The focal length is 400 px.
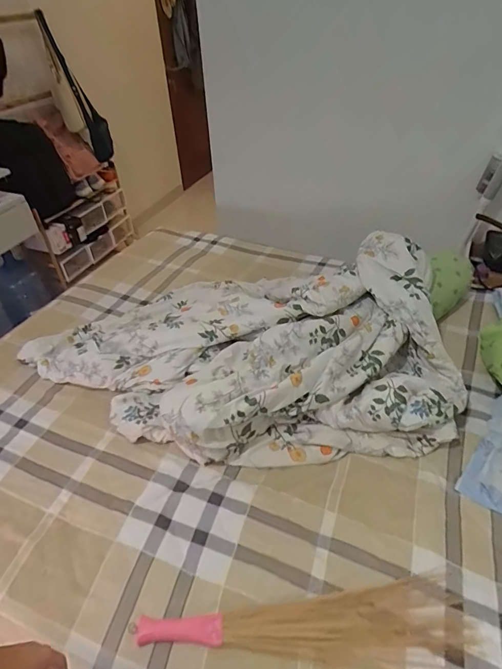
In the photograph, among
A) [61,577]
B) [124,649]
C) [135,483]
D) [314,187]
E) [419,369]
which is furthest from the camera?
[314,187]

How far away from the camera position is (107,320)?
145.2cm

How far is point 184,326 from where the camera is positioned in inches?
48.25

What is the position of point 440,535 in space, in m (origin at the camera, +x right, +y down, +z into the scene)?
(0.409, 0.434, 0.875)

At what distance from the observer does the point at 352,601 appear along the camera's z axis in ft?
2.565

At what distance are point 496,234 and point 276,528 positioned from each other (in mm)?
1398

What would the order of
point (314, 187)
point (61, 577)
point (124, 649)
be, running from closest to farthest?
1. point (124, 649)
2. point (61, 577)
3. point (314, 187)

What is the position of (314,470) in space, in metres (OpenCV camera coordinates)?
(0.158, 0.337, 1.004)

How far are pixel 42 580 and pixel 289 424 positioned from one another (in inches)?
24.99

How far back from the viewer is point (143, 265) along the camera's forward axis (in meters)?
1.704

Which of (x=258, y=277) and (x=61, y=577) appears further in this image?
(x=258, y=277)

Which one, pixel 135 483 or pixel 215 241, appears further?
pixel 215 241

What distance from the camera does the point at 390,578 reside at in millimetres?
812

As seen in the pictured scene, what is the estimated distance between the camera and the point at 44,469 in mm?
1022

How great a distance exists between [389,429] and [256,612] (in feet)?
1.652

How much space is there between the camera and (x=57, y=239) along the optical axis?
2148 millimetres

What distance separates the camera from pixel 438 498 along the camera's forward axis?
0.945 m

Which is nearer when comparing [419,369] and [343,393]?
[343,393]

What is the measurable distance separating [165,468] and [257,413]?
0.280 m

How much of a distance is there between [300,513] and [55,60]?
2.012 m

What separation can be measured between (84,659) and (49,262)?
197.1 cm

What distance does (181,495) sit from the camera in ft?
3.160

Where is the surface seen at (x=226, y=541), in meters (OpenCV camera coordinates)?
(-0.053, 0.455, 0.888)
